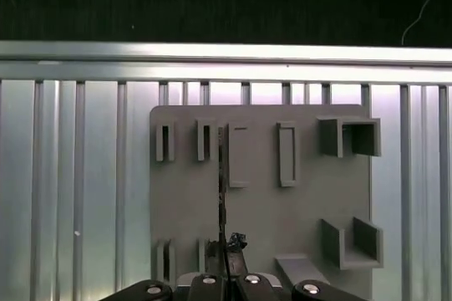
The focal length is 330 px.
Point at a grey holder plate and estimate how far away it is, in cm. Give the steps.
Pixel: (298, 196)
Opposite edges: (150, 201), (369, 201)
Apparent span = 369 - 150 = 219 px
Real span: about 20.9 cm
Distance = focal length * real span / apparent span = 330 * 20.9 / 219 = 31.5 cm
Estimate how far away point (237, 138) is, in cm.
30.3
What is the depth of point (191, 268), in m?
0.307
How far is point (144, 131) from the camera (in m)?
0.315
